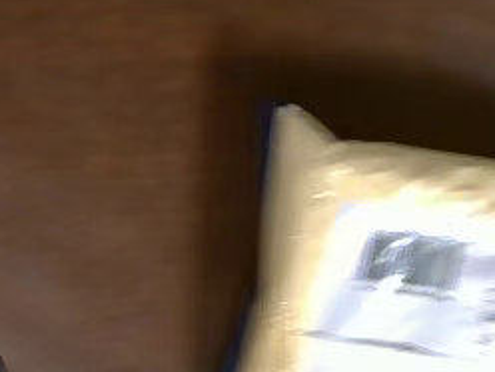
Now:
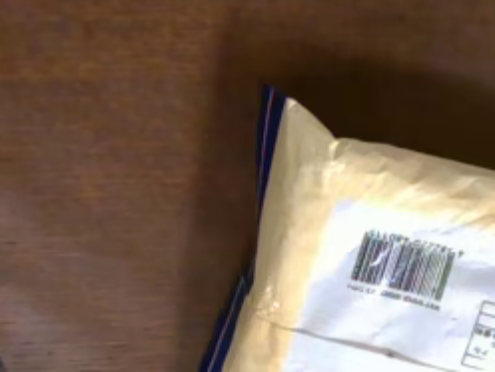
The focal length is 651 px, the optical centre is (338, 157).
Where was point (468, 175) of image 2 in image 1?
[469, 166]
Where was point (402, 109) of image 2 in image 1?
[395, 103]
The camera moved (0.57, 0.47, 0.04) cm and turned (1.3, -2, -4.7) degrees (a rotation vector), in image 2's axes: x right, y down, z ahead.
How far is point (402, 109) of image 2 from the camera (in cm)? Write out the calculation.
In image 1: (395, 103)
Lens distortion: small
Without the rotation = (395, 103) rotated by (-1.3, 2, 4.7) degrees = (421, 123)
Shift in x = 421 - 402 = 19 px
Pixels from centre = 421 - 338 = 83 px
Depth = (focal length · move right - pixels from centre · move ahead) / shift = (651 · 0.57 - 83 · 0.04) / 19 = (371.07 - 3.32) / 19 = 367.75 / 19 = 19.4 cm
